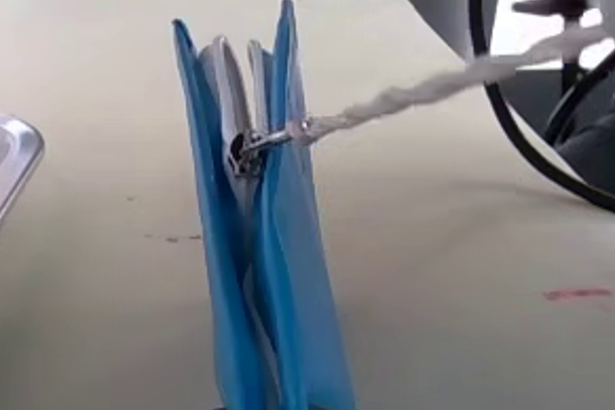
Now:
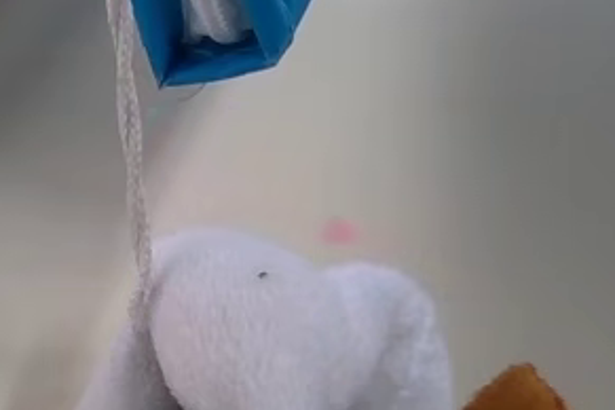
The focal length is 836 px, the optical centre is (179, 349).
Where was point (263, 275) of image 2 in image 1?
out of view
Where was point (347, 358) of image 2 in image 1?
out of view
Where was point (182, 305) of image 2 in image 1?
out of view
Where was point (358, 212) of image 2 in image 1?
out of view
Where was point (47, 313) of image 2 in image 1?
out of view
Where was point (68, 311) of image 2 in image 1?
out of view
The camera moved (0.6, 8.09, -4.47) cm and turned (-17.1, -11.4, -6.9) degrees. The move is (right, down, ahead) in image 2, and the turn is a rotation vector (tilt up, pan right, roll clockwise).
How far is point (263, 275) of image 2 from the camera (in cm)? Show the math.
Same point in image 1: out of view, so can't triangulate
Depth by eye: about 8.6 cm
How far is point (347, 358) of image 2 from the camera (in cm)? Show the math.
Same point in image 1: out of view, so can't triangulate
Depth by eye: about 8.4 cm
